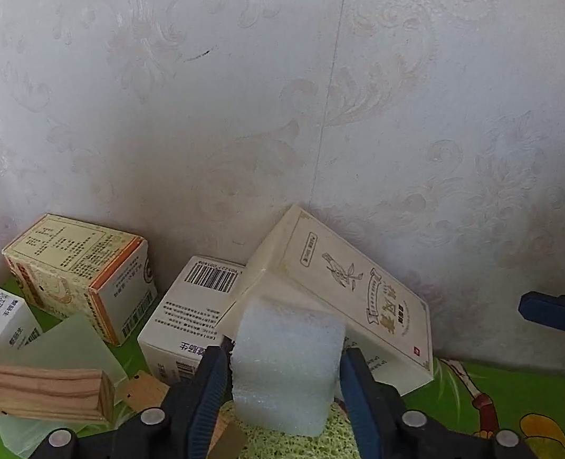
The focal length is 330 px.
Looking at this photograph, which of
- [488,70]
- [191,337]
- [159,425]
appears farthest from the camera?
[191,337]

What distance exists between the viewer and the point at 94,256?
164 millimetres

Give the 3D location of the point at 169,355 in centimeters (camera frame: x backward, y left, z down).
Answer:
(-13.5, 5.2, 5.7)

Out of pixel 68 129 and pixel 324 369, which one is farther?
pixel 68 129

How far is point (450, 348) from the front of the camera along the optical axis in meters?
0.193

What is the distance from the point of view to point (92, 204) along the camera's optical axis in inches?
7.25

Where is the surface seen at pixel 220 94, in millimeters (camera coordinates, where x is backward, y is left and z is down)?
(-134, 27, -60)

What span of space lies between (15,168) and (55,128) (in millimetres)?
64

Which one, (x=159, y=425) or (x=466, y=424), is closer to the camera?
(x=159, y=425)

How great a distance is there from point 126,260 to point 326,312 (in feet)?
0.370

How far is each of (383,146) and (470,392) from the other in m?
0.164

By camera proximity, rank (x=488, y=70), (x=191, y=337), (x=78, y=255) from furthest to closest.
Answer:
(x=78, y=255), (x=191, y=337), (x=488, y=70)

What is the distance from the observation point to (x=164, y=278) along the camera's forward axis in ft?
0.677

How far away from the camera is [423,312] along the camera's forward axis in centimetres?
15.9

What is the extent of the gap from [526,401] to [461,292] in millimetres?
108

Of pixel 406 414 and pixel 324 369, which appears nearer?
pixel 406 414

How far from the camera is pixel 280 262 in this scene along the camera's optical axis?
0.402 ft

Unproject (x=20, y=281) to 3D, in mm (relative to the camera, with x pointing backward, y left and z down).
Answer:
(-168, 180, 29)

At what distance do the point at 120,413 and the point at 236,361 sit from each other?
0.083 meters

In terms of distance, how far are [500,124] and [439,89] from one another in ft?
0.106

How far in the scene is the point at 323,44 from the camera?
0.114 m

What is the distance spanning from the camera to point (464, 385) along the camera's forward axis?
0.562ft

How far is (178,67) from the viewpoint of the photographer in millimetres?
129
